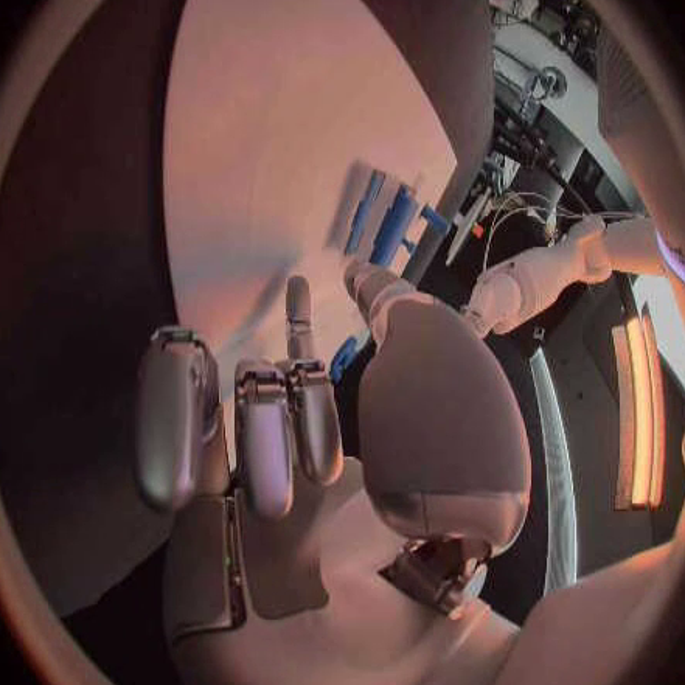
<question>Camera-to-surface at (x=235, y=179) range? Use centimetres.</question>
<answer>approximately 6.8cm</answer>
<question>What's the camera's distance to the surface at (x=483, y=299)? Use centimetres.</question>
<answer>approximately 35.1cm</answer>
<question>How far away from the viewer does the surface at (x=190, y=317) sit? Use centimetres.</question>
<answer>approximately 8.6cm</answer>
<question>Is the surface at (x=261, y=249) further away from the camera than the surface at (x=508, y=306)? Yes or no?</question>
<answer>no</answer>
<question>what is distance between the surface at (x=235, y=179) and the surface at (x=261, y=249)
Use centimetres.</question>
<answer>approximately 3.7cm</answer>
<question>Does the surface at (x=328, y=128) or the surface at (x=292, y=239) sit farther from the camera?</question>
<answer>the surface at (x=292, y=239)</answer>
